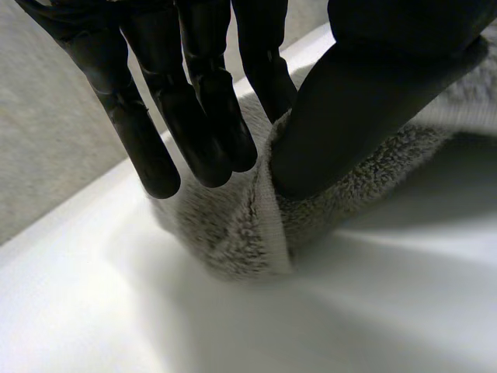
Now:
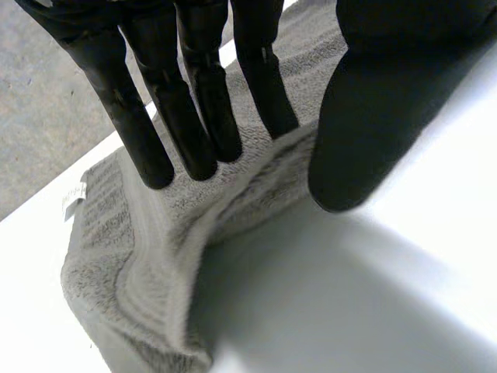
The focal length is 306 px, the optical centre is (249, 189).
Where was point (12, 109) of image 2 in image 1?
out of view
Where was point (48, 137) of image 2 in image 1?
out of view
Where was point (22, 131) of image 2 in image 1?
out of view
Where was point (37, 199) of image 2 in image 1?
out of view
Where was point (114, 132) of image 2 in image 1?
[27, 229]
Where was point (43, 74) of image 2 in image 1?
out of view
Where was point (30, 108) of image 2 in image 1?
out of view
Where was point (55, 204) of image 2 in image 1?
out of view
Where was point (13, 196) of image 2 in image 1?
out of view
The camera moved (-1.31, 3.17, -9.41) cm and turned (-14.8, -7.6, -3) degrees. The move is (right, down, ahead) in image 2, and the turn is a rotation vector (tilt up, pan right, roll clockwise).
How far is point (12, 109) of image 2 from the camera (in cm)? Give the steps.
In image 1: out of view, so can't triangulate
Depth by eye ≈ 53.2 cm
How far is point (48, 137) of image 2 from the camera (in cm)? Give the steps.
In image 1: out of view, so can't triangulate
Depth by eye ≈ 57.2 cm
